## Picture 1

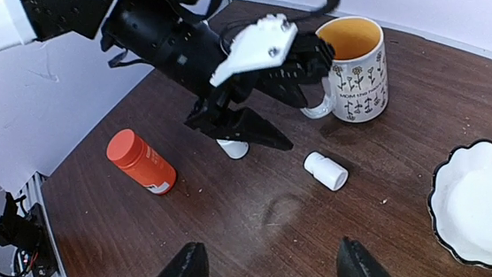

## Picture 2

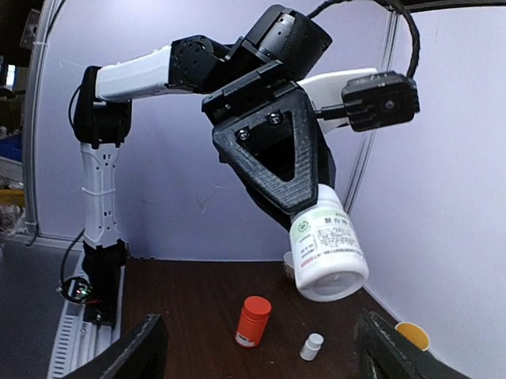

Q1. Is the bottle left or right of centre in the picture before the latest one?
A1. left

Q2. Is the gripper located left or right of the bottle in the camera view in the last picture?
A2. left

